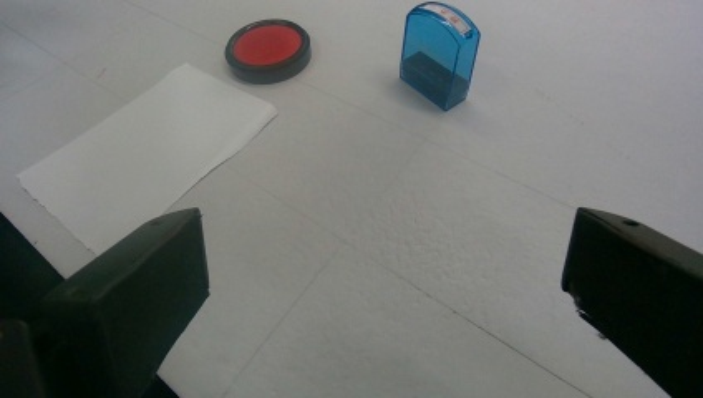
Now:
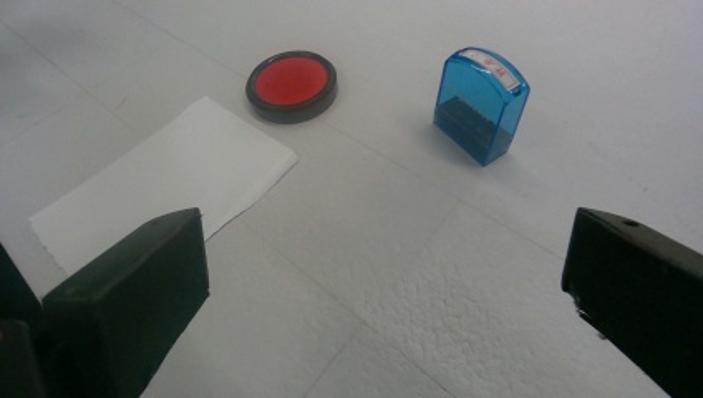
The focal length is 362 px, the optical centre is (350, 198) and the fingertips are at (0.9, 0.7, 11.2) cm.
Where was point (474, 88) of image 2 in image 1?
[433, 37]
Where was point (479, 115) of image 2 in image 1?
[440, 65]
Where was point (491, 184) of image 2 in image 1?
[453, 125]
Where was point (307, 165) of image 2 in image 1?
[286, 116]
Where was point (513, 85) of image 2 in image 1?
[465, 30]
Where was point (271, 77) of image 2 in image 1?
[248, 42]
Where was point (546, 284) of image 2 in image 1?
[502, 202]
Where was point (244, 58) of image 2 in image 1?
[220, 29]
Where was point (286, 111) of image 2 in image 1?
[264, 71]
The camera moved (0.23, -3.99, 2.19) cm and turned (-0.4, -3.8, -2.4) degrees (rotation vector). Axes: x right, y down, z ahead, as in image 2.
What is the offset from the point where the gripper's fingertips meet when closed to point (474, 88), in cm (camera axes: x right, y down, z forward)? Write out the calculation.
Match in image 1: (433, 37)
Lens distortion: small
Corrected for the turn = (433, 37) rotated by (0.4, 3.8, 2.4) degrees = (466, 35)
Disparity in y = 35 − 88 = -53 px
Pixels from centre = 35 − 198 = -163 px
Depth = (focal length × move down − pixels from centre × move ahead) / disparity = (362 × (-3.99) − (-163) × 2.19) / (-53) = (-1444.38 − (-356.97)) / (-53) = -1087.41 / (-53) = 20.5 cm
Right of the camera = (x − centre x) × depth / focal length = (474 − 350) × 20.5 / 362 = 7.0 cm
Down from the camera = (y − centre y) × depth / focal length = (88 − 198) × 20.5 / 362 = -6.2 cm
Offset = (right, down, depth) − fingertips = (7.0, -6.2, 20.5) − (0.9, 0.7, 11.2) = (6.1, -6.9, 9.3) cm
Would the fingertips close on that exact spot? no
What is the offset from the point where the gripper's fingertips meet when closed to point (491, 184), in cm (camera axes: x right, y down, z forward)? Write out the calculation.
Match in image 1: (453, 125)
Lens distortion: small
Corrected for the turn = (453, 125) rotated by (0.4, 3.8, 2.4) degrees = (483, 126)
Disparity in y = 126 − 184 = -58 px
Pixels from centre = 126 − 198 = -72 px
Depth = (focal length × move down − pixels from centre × move ahead) / disparity = (362 × (-3.99) − (-72) × 2.19) / (-58) = (-1444.38 − (-157.68)) / (-58) = -1286.7 / (-58) = 22.2 cm
Right of the camera = (x − centre x) × depth / focal length = (491 − 350) × 22.2 / 362 = 8.6 cm
Down from the camera = (y − centre y) × depth / focal length = (184 − 198) × 22.2 / 362 = -0.9 cm
Offset = (right, down, depth) − fingertips = (8.6, -0.9, 22.2) − (0.9, 0.7, 11.2) = (7.7, -1.6, 11.0) cm
Would the fingertips close on that exact spot? no
